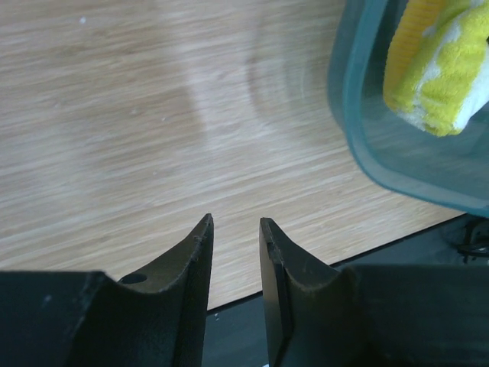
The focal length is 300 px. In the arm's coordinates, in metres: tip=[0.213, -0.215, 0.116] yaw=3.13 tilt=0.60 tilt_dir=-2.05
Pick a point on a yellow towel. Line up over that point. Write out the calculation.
Yellow towel: pixel (437, 66)
Spot straight below the gripper: (201, 165)
Error right in the picture ≈ 0.138 m
Error up in the picture ≈ 0.075 m
Picture right, in the arm's axes = (cos(yaw), sin(yaw)) = (cos(3.13), sin(3.13)) = (-1.000, 0.012)
Picture up, in the arm's axes = (-sin(yaw), cos(yaw)) = (-0.012, -1.000)
Move = error right · picture right + error up · picture up = 0.138 · (-1.000, 0.012) + 0.075 · (-0.012, -1.000) = (-0.139, -0.073) m
Target = tip + move = (0.213, -0.215) + (-0.139, -0.073) = (0.074, -0.288) m
Length of the move = √((-0.139)² + (-0.073)²) = 0.157 m
Lined up before the move (within 0.02 m)? 0.157 ≥ 0.02, so no
